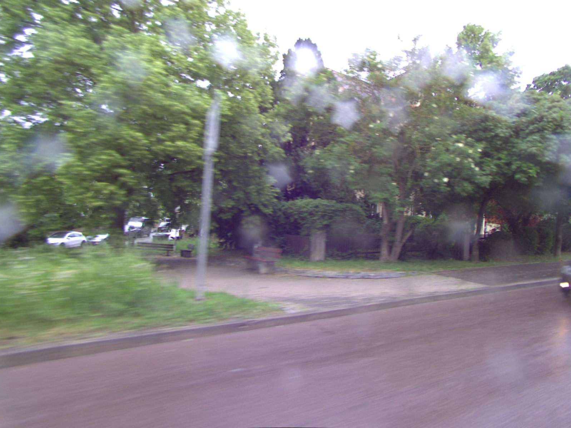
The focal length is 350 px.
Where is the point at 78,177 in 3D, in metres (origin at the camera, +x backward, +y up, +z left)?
(-9.40, 0.92, 5.48)

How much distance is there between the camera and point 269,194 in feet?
47.7

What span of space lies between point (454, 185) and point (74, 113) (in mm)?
10547

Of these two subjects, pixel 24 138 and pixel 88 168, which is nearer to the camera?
pixel 88 168

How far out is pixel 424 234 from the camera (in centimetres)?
1414

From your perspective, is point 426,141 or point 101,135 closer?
point 101,135

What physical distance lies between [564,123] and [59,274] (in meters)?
12.2

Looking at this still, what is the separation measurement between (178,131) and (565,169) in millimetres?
10797

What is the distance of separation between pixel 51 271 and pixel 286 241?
1061 centimetres

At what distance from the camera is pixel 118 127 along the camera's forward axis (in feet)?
29.0

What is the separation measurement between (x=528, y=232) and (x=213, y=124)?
17.8m

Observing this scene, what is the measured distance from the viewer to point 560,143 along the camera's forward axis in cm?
950

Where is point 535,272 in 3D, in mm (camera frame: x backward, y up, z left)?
(-9487, -1542, -6826)

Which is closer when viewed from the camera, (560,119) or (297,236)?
(560,119)

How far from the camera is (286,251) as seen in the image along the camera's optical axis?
49.6ft

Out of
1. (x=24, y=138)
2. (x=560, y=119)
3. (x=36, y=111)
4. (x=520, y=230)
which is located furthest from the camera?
(x=520, y=230)

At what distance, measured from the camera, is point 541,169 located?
995 centimetres

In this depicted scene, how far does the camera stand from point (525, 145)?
9.72 metres

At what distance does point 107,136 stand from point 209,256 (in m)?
8.22

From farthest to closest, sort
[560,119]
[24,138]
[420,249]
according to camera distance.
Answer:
[420,249], [24,138], [560,119]

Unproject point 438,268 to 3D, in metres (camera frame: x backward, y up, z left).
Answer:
(-9.90, -1.49, -4.33)

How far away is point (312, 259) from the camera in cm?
1262

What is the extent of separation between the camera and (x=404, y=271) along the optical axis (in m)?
9.43
